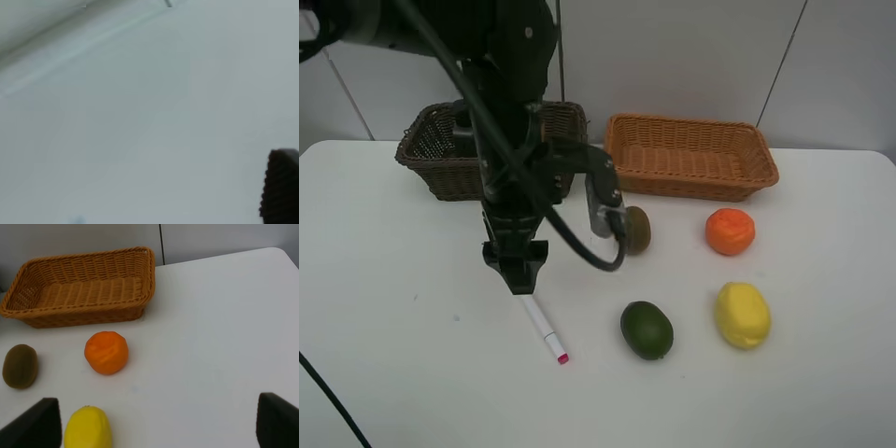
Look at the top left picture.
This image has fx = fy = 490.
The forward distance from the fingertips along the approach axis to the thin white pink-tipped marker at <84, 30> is 4.5in.
